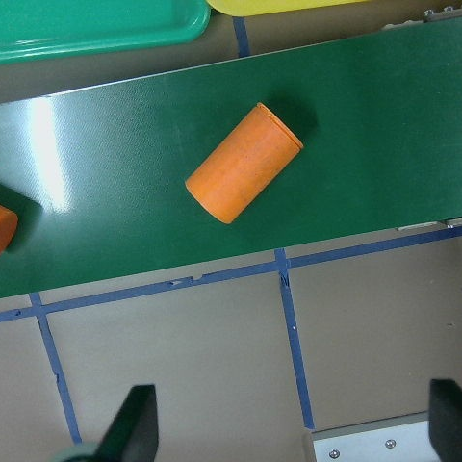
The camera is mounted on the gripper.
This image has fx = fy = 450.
Depth of the plain orange cylinder near (260, 146) from the viewer (mm)?
Answer:
About 318 mm from the camera.
sideways offset the plain orange cylinder near (260, 146) vs gripper
I need it in mm.
Answer:
It comes to 10 mm to the left.
The plain orange cylinder near (260, 146) relative to the end effector axis, up/down, as seen from the wrist camera (mm)?
Answer:
99 mm up relative to the gripper axis.
